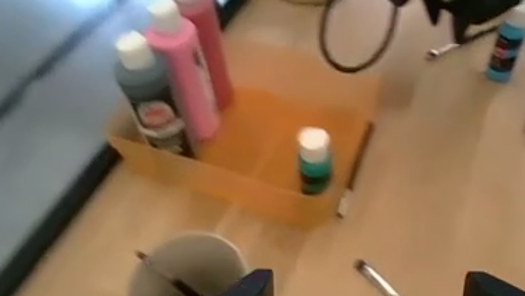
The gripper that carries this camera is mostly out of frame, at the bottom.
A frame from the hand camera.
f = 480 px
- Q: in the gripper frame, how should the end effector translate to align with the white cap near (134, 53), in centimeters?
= left by 17.8, up by 4.1
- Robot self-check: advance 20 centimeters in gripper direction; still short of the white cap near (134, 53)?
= yep
